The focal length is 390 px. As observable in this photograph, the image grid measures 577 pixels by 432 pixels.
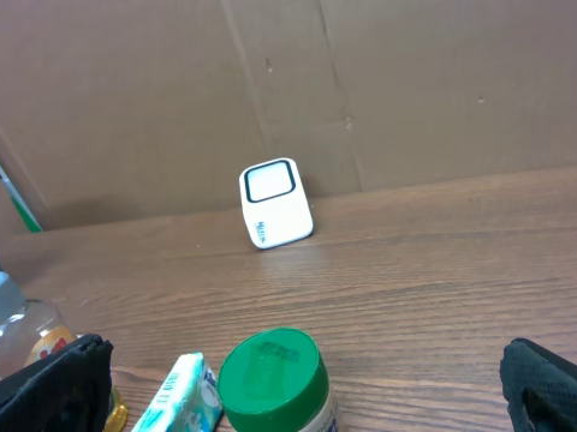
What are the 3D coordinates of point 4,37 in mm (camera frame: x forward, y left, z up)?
(760, 529, 334)

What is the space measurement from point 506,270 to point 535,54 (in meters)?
0.30

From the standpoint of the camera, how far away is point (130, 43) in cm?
66.5

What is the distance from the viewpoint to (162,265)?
60.6 centimetres

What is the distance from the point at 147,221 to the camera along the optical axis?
0.82 metres

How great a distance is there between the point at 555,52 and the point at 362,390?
474 mm

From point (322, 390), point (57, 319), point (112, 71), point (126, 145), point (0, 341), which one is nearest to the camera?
point (322, 390)

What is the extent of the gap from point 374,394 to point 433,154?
15.72 inches

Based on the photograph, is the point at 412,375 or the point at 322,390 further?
the point at 412,375

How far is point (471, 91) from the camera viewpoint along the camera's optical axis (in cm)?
52.0

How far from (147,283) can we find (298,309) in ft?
0.85

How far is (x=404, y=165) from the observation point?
60.4 centimetres

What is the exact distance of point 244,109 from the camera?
0.65m

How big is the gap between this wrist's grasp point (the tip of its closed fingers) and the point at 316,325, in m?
0.30

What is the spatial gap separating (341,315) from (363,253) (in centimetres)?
11.0

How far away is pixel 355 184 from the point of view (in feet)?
2.12

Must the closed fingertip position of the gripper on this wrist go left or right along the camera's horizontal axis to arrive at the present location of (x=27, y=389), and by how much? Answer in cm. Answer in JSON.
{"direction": "left", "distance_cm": 5.2}

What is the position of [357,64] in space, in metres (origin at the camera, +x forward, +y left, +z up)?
(0.552, -0.100, 0.219)

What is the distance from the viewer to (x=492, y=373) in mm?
278

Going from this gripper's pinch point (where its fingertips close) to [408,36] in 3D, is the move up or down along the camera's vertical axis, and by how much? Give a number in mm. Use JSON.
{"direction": "up", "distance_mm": 277}

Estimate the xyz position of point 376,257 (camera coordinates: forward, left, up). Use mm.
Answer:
(462, -107, -50)

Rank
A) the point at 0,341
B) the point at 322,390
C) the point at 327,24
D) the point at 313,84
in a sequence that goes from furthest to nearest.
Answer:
the point at 313,84
the point at 327,24
the point at 0,341
the point at 322,390

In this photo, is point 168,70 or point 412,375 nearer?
point 412,375

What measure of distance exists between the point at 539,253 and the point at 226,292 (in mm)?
355

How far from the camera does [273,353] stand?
24.8 centimetres

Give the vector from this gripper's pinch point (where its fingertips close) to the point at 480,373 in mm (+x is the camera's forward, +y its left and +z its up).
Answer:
(187, -137, -84)

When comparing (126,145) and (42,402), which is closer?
(42,402)
